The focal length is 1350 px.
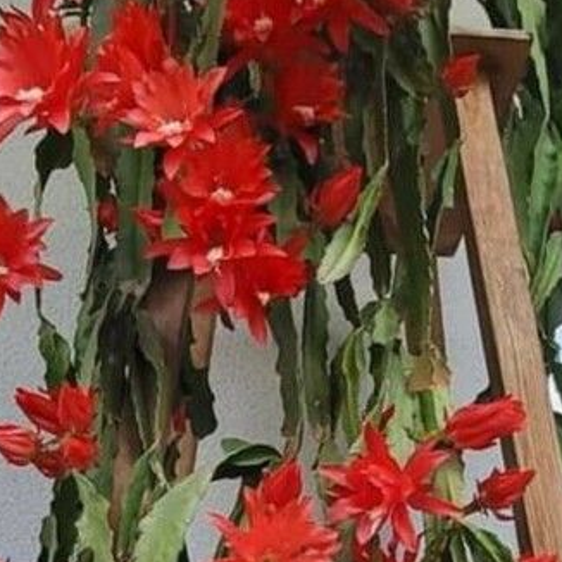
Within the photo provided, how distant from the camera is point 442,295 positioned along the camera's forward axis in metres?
1.41

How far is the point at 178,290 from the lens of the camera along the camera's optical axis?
836 mm

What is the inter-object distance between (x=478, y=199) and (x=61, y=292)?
61cm

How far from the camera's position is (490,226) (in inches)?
37.0

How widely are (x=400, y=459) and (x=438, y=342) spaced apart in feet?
0.74

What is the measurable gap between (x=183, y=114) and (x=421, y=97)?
21 centimetres

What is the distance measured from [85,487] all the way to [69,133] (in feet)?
0.74

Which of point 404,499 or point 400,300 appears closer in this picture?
point 404,499

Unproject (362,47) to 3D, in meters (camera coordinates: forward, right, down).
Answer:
(0.89, 0.05, -0.15)

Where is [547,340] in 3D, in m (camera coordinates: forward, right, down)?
(1.01, 0.20, 0.04)

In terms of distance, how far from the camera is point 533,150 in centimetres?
100

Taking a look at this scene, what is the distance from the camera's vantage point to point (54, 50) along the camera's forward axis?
779mm

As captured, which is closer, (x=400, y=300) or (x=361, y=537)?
(x=361, y=537)

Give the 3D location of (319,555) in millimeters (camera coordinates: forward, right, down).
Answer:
(702, 20, 142)

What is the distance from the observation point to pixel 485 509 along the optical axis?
31.4 inches

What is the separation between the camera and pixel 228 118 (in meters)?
0.78

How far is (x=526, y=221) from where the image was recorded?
0.98 m

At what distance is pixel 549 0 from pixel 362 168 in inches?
10.2

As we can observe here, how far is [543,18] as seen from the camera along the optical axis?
102 cm

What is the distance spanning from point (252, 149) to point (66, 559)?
31cm

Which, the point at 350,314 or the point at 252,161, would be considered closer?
the point at 252,161
